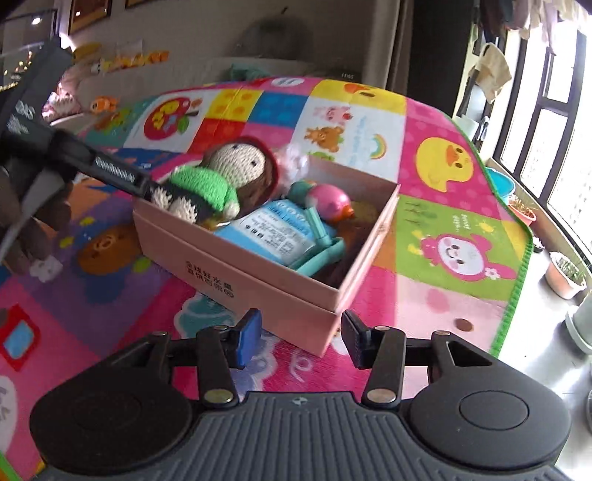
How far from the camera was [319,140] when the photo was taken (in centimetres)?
47.3

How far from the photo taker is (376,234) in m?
0.22

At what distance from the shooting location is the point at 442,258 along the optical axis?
0.31 m

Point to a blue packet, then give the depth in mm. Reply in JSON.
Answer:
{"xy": [274, 233], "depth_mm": 219}

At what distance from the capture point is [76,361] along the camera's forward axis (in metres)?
0.15

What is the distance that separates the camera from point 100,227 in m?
0.28

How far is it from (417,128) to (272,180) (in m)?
0.36

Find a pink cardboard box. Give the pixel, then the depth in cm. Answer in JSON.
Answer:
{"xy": [259, 281], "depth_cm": 17.5}

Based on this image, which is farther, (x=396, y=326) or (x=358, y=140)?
(x=358, y=140)

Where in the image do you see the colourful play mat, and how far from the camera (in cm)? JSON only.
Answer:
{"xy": [455, 207], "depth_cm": 40.1}

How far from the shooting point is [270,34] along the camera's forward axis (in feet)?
3.40

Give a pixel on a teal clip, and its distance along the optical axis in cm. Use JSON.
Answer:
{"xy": [322, 252], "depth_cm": 21.5}

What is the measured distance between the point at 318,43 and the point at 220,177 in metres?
1.28

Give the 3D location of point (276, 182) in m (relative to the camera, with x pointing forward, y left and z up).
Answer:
(0.277, 0.024, 0.070)

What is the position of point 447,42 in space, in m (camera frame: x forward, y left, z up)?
(0.696, -0.550, 0.774)

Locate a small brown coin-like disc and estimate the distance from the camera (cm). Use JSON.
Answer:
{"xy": [464, 326], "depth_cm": 22.7}

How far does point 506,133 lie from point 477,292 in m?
3.69

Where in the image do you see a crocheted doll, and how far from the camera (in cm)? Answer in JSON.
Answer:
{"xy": [222, 178], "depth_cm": 23.5}

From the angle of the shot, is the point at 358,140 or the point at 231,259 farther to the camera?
the point at 358,140

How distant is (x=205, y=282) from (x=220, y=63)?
4.254 feet

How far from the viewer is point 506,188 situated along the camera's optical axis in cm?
89.1

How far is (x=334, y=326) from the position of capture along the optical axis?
167 mm

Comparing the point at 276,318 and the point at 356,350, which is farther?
the point at 276,318
